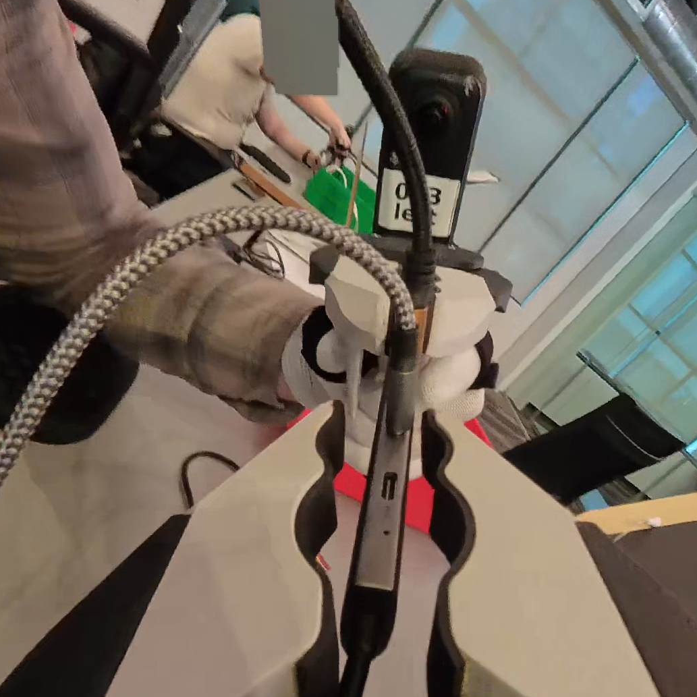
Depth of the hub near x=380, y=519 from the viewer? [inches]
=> About 4.0 in.
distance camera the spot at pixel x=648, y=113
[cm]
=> About 502.9 cm.
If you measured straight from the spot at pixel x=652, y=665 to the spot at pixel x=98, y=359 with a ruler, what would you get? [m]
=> About 0.505 m.
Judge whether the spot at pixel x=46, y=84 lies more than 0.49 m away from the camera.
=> No.
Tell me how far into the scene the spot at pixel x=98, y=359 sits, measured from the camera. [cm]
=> About 49.5 cm.
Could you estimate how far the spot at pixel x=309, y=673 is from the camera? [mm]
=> About 63 mm.
